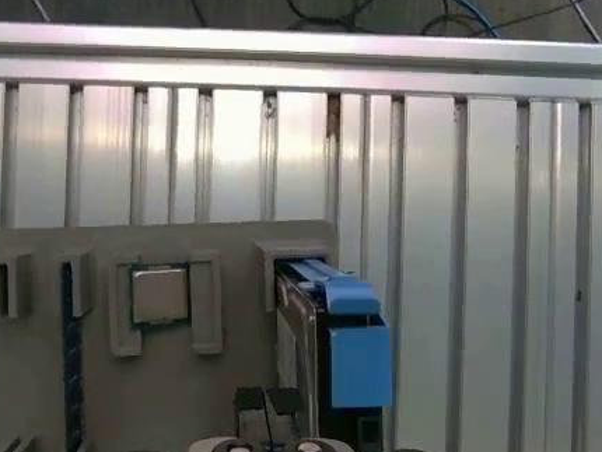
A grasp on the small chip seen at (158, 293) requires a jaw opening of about 3.1 cm.
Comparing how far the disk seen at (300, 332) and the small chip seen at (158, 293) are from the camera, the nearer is the disk.
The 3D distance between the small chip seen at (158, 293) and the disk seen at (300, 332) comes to 12.6 cm.
